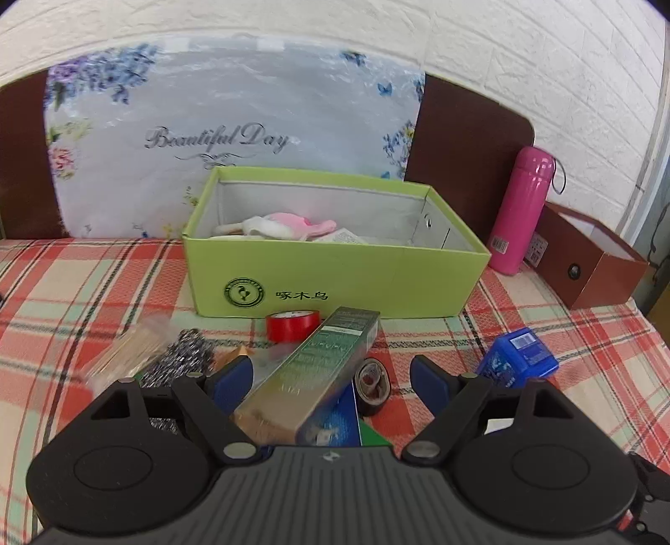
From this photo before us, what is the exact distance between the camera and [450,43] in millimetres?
299

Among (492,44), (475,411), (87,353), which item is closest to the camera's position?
(475,411)

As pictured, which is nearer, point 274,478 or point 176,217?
point 274,478

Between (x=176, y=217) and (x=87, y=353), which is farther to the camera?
(x=176, y=217)

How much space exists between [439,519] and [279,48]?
0.384 meters

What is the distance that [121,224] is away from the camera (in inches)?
13.95

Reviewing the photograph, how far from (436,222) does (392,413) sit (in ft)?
0.805

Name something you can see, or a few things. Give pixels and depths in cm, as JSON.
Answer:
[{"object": "floral bag", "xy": [235, 126], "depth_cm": 31.4}, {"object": "steel scrubber", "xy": [184, 356], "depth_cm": 17.4}, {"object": "black tape roll", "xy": [373, 382], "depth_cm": 23.6}, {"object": "red tape roll", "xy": [293, 325], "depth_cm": 24.6}, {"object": "open lime-green box", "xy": [335, 268], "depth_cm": 26.1}, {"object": "long silver-green carton", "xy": [318, 369], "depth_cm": 18.8}]

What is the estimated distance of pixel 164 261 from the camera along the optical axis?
32.8 cm

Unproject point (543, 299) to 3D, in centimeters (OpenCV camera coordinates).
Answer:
(32.4, 2.5, 39.4)

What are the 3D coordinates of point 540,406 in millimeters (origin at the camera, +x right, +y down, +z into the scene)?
(67, 39, 77)

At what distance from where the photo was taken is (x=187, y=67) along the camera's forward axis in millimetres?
257

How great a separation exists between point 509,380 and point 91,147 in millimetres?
530

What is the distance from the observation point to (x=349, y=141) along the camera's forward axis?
1.150 feet

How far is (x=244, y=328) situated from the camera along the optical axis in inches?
10.89

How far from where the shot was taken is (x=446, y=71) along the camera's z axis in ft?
1.067

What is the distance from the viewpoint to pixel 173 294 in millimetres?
289

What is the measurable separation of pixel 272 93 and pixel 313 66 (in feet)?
0.183
